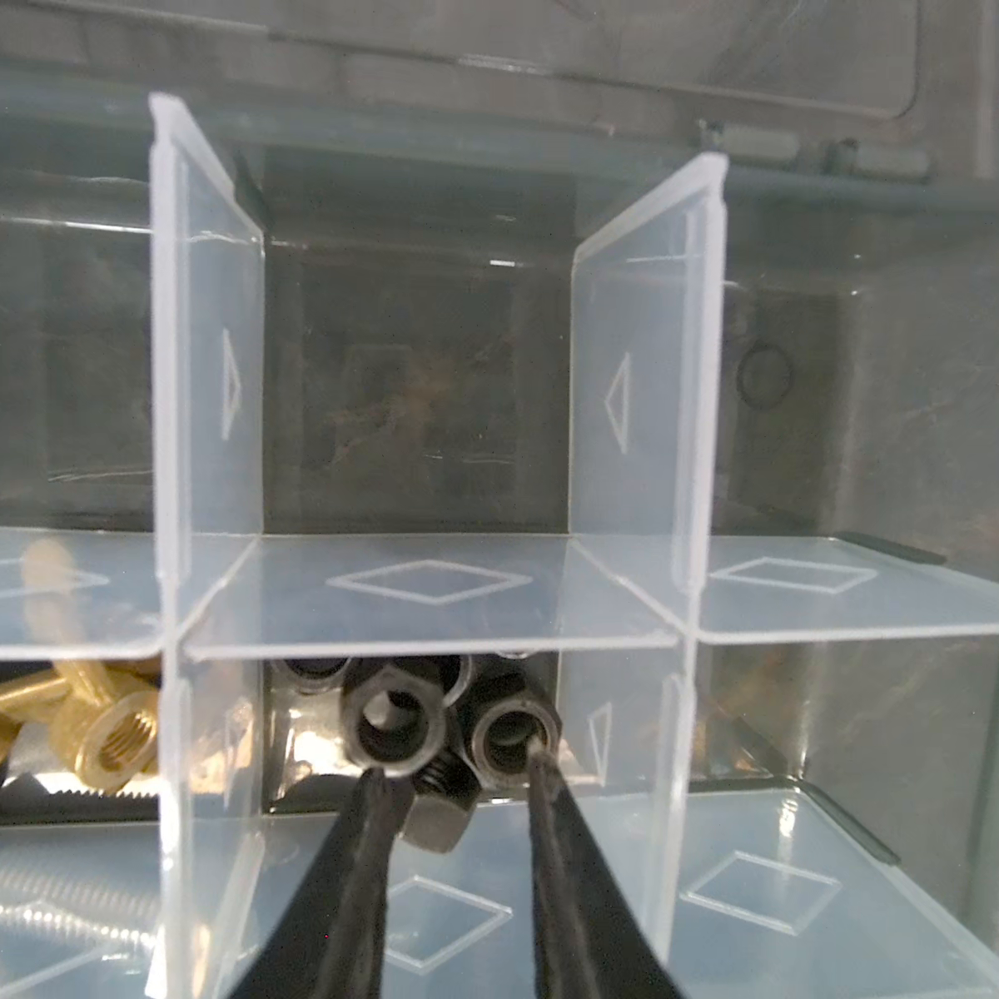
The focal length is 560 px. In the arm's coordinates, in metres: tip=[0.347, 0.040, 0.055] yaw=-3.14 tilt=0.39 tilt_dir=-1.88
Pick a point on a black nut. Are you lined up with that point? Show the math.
Black nut: pixel (395, 723)
Spot straight below the gripper: (453, 725)
Error right in the image ≈ -0.013 m
Error up in the image ≈ -0.001 m
Image right, in the arm's axes = (cos(yaw), sin(yaw)) = (cos(-3.14), sin(-3.14)) = (-1.000, -0.002)
Image up, in the arm's axes = (-sin(yaw), cos(yaw)) = (0.002, -1.000)
Move = error right × image right + error up × image up = -0.013 × (-1.000, -0.002) + (-0.001) × (0.002, -1.000) = (0.013, 0.001) m
Target = tip + move = (0.347, 0.040) + (0.013, 0.001) = (0.360, 0.041) m
Length of the move = √(0.013² + 0.001²) = 0.013 m
Lined up (within 0.02 m)? 0.013 < 0.02, so yes
